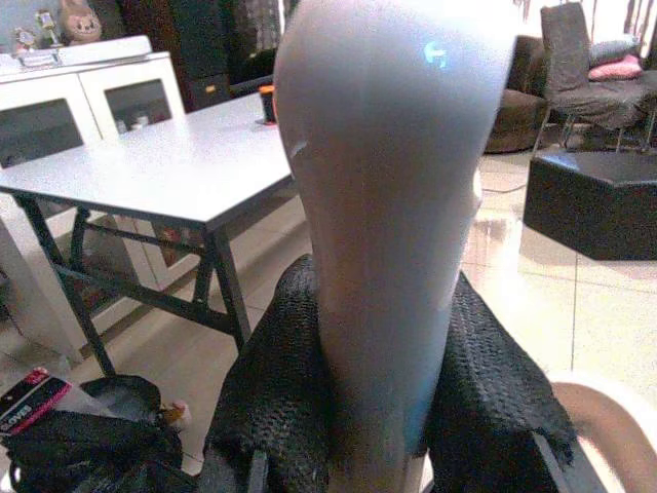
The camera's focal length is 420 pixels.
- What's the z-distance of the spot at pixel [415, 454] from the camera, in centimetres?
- approx. 7.2 centimetres
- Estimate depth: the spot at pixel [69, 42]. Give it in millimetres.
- approx. 1457 millimetres
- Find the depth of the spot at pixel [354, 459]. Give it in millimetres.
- approx. 70 millimetres
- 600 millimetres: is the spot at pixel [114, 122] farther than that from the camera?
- yes
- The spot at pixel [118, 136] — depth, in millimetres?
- approx. 1065 millimetres
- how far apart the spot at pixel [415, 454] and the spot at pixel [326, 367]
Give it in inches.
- approx. 1.0 inches
